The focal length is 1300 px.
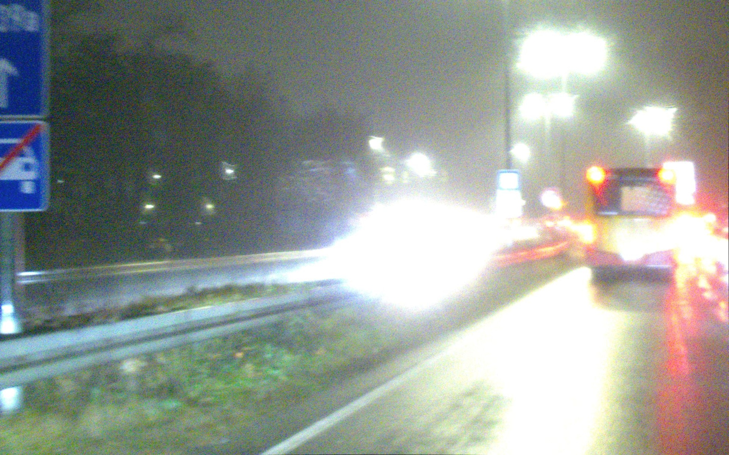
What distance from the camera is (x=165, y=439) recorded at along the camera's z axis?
8895mm

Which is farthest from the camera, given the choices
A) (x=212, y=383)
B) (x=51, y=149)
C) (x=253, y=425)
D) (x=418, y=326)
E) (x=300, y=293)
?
(x=418, y=326)

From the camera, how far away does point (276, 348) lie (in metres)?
13.0

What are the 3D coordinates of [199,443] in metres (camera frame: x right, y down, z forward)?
(-1.10, 1.48, 8.76)

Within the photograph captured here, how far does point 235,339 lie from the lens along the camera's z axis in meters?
12.3

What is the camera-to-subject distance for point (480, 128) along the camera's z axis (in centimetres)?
3734

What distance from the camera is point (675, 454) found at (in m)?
8.66

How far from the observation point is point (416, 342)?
1614cm

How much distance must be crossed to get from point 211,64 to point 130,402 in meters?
2.90

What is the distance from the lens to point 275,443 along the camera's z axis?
8920 millimetres

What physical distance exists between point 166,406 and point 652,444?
373 centimetres

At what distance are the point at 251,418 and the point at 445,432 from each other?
4.96 feet

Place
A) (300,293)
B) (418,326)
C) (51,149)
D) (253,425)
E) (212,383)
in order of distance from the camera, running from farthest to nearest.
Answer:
(418,326)
(300,293)
(212,383)
(253,425)
(51,149)

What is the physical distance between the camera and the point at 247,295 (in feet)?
41.2

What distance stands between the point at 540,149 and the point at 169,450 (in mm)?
29713

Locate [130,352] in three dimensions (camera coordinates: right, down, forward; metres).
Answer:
(-1.60, 0.89, 9.01)

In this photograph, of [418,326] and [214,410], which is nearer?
[214,410]

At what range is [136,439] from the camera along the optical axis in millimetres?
8869

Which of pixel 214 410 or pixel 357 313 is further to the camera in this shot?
pixel 357 313

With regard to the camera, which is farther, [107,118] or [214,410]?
[214,410]

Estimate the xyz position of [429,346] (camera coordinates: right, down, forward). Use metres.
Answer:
(0.82, 1.50, 15.78)

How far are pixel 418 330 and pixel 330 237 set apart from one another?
4514 centimetres

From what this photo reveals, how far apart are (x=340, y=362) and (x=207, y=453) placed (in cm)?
518
